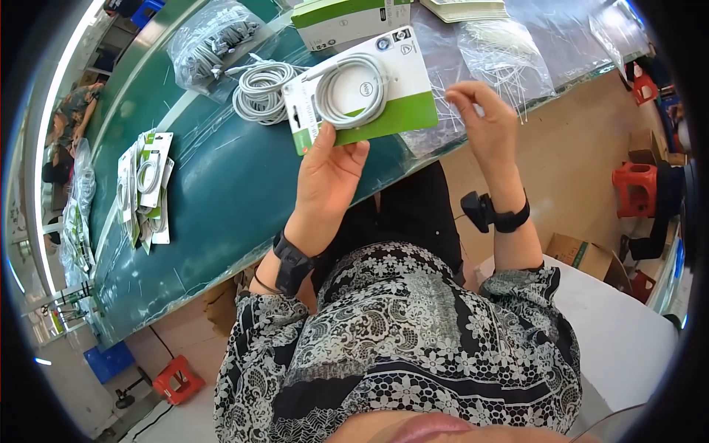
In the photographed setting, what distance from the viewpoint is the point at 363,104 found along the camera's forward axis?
0.21m

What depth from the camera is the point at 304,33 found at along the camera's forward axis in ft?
0.94

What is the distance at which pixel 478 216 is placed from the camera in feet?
0.97

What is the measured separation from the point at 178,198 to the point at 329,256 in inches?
15.32

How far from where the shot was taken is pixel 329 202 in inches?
10.51

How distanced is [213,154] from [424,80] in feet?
1.35

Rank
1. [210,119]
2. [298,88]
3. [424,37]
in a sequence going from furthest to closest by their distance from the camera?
1. [210,119]
2. [424,37]
3. [298,88]

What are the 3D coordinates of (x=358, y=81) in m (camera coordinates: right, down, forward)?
(0.005, -0.135, 0.198)

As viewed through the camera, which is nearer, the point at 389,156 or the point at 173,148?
the point at 389,156

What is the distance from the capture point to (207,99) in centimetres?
37.3

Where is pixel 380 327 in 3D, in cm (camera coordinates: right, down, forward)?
(3.0, 12.1, 22.5)

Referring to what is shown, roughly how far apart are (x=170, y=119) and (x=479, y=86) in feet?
2.06

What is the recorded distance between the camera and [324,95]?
8.55 inches

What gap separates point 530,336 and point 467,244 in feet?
3.26

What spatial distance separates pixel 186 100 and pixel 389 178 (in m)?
0.50

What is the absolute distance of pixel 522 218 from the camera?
24.2 cm

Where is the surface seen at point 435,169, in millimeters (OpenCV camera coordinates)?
(207, -118, 537)

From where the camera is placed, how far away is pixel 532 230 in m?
0.25

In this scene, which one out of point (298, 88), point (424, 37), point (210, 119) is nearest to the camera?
point (298, 88)

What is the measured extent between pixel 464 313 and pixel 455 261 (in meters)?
0.29

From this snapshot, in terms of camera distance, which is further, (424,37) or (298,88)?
(424,37)

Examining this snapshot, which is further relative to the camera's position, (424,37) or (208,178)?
(208,178)

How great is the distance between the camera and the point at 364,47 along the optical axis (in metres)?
0.18
